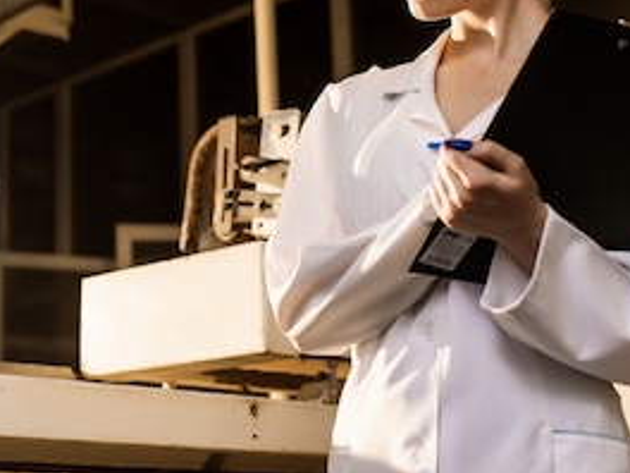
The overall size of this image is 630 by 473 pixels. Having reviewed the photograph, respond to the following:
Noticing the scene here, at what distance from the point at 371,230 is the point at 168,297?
783 mm

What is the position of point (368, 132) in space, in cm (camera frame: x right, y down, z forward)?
(6, -11, 140)

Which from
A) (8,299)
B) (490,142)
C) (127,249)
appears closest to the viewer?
(490,142)

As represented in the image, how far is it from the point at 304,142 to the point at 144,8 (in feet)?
17.2

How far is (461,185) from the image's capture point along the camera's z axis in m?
1.12

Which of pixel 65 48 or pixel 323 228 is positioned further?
pixel 65 48

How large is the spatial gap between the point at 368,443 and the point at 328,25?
196 inches

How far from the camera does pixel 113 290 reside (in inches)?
81.4

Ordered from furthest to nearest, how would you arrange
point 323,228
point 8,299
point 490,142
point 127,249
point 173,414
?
point 8,299
point 127,249
point 173,414
point 323,228
point 490,142

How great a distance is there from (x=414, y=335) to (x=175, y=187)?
5.57m

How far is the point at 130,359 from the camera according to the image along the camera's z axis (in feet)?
6.62

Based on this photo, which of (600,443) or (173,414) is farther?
(173,414)

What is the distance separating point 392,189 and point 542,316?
236 mm

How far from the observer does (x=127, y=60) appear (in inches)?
272

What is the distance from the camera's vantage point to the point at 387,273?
1.25 meters

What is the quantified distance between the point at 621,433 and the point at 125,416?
670mm

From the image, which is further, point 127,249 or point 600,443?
point 127,249

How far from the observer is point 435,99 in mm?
1388

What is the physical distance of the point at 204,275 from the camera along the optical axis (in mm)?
1953

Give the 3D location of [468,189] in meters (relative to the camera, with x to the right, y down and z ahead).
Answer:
(0.13, -0.04, 1.11)

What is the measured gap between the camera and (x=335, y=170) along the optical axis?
139 centimetres

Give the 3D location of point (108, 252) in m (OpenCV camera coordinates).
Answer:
(-1.11, 0.08, 6.94)

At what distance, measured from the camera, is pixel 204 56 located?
6619 mm
